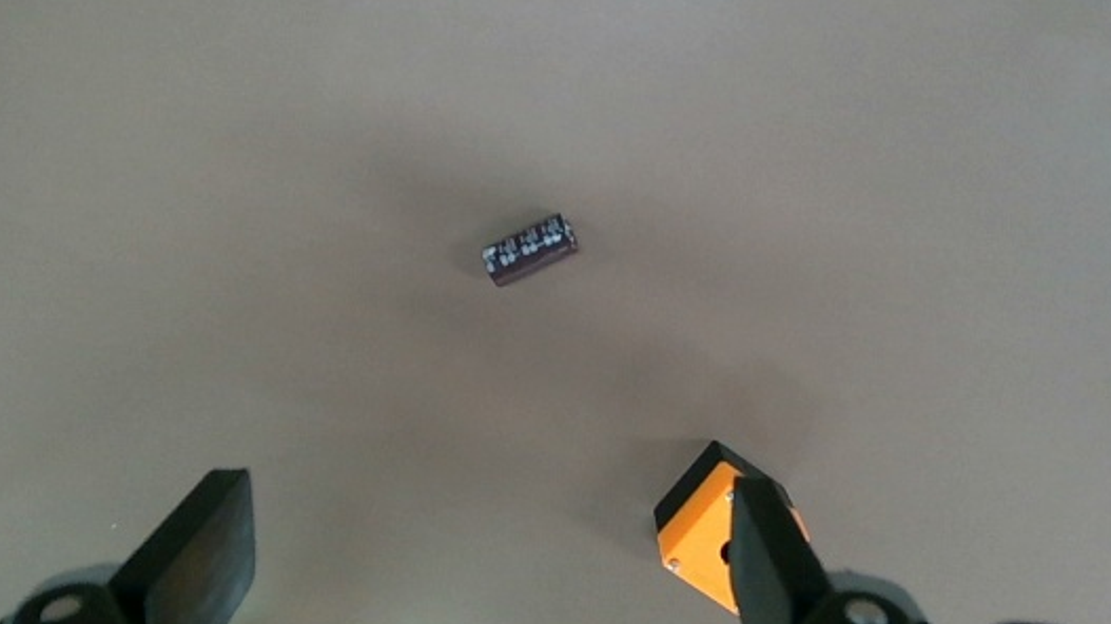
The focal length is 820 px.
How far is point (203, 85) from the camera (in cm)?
56.0
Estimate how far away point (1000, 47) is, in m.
0.548
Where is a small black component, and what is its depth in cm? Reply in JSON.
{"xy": [536, 247], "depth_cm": 55.6}
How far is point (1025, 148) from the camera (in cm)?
56.2
